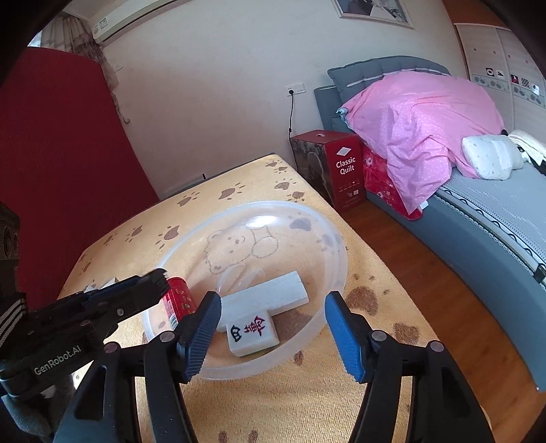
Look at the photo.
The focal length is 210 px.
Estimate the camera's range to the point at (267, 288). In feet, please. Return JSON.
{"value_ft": 0.6}
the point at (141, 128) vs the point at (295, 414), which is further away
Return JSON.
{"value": "point at (141, 128)"}
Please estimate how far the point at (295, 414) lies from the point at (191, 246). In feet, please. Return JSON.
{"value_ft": 0.8}
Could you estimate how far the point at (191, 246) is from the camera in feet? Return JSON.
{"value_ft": 1.0}
